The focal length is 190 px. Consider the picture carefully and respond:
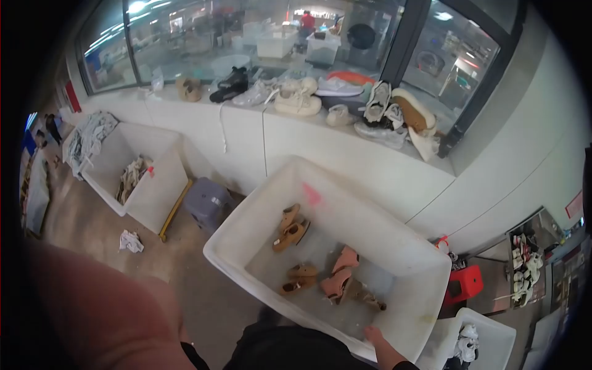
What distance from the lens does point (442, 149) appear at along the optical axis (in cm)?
91.6

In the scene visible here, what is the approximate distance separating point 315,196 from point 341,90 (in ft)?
2.288

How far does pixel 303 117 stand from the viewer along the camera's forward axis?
37.14 inches

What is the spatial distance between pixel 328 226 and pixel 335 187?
1.046 ft

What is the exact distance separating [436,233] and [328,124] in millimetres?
1518

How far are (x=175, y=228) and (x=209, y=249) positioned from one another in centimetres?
123.9

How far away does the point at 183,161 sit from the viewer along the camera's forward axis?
1.556 meters

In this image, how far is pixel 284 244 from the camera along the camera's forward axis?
142.3 centimetres

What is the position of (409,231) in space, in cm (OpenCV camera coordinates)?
(60.6, 24.4, 102.8)

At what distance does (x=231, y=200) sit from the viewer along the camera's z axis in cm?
155.4

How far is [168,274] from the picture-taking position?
131.0cm

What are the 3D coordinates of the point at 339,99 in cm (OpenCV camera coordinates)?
(15.9, -50.3, 94.1)

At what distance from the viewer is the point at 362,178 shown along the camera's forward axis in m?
1.036

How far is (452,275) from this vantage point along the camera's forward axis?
1.281 meters

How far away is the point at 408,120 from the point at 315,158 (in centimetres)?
56.9

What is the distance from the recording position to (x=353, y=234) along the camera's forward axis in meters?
1.215

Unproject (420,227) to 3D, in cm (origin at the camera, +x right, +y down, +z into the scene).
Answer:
(99.3, 33.0, 148.5)

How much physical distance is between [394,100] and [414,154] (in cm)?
30.8
